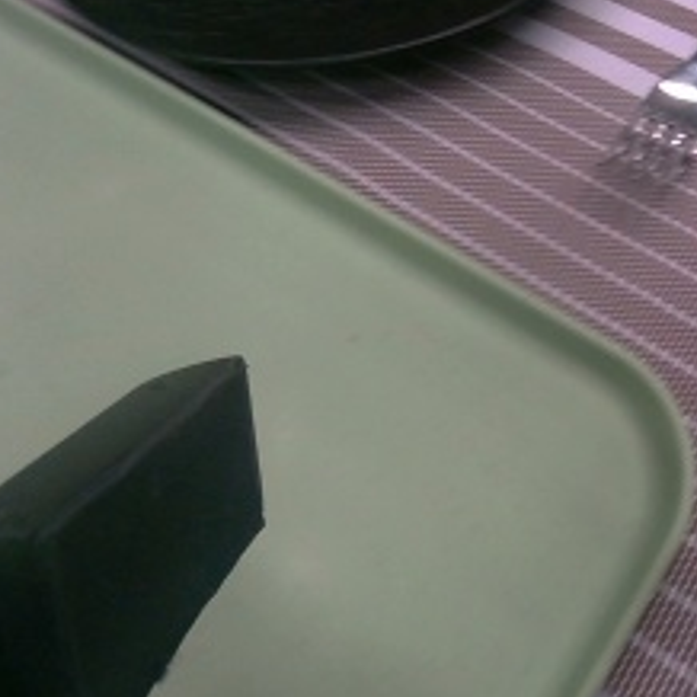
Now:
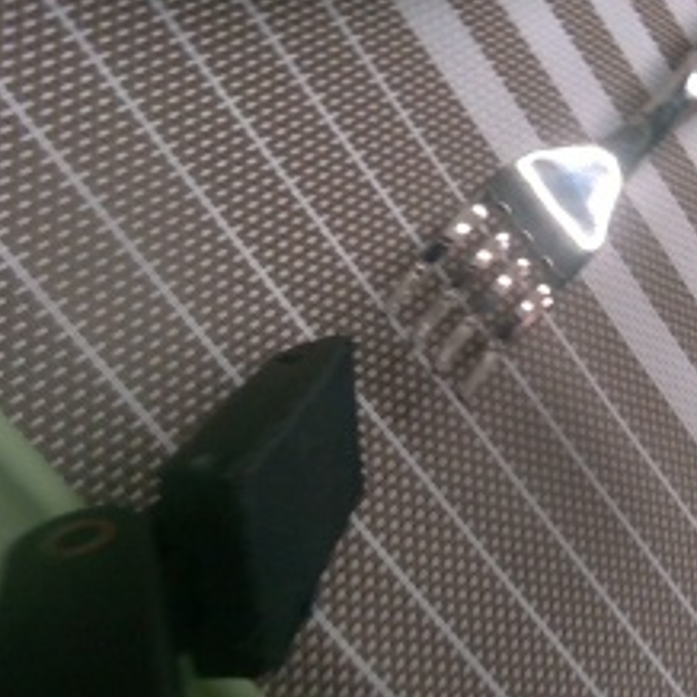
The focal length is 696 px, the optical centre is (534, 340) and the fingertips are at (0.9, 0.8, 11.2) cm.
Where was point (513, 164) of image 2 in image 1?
[648, 95]
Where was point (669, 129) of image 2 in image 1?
out of view
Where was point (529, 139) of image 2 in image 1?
[652, 80]
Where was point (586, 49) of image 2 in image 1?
[669, 21]
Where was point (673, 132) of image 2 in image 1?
out of view
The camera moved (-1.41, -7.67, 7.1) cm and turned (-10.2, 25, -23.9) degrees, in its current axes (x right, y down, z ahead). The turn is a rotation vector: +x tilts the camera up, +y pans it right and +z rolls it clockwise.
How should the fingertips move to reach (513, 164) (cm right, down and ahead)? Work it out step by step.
In image 1: (648, 95)
Lens distortion: small
Without the rotation = (648, 95) rotated by (10.2, -25, 23.9) degrees = (470, -41)
Disparity in y = -41 - 164 = -205 px
Pixels from centre = -41 - 340 = -381 px
Depth = (focal length · move down - pixels from centre · move ahead) / disparity = (696 · (-7.67) - (-381) · 7.1) / (-205) = (-5338.32 - (-2705.1)) / (-205) = -2633.22 / (-205) = 12.8 cm
Right of the camera = (x - centre x) · depth / focal length = (513 - 534) · 12.8 / 696 = -0.4 cm
Down from the camera = (y - centre y) · depth / focal length = (164 - 340) · 12.8 / 696 = -3.2 cm
From the fingertips = (right, down, depth) - fingertips = (-0.4, -3.2, 12.8) - (0.9, 0.8, 11.2) = (-1.3, -4.0, 1.6) cm
If I closed now, would that point be between the fingertips? no
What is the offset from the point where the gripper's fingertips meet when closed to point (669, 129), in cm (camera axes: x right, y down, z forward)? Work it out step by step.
In image 1: out of view, so can't triangulate
Estimated depth ≈ 15.1 cm
Right of the camera = (x - centre x) · depth / focal length = (669 - 534) · 15.1 / 696 = 2.9 cm
Down from the camera = (y - centre y) · depth / focal length = (129 - 340) · 15.1 / 696 = -4.6 cm
From the fingertips = (right, down, depth) - fingertips = (2.9, -4.6, 15.1) - (0.9, 0.8, 11.2) = (2.0, -5.4, 3.9) cm
If I closed now, would that point be between the fingertips? no
